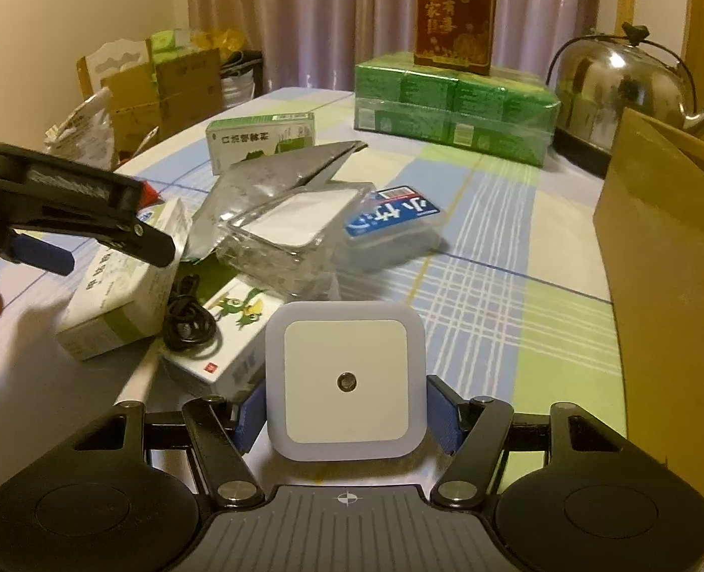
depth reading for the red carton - 37 cm
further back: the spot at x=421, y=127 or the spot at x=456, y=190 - the spot at x=421, y=127
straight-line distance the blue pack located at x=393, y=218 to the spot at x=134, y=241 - 16 cm
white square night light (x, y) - x=345, y=380
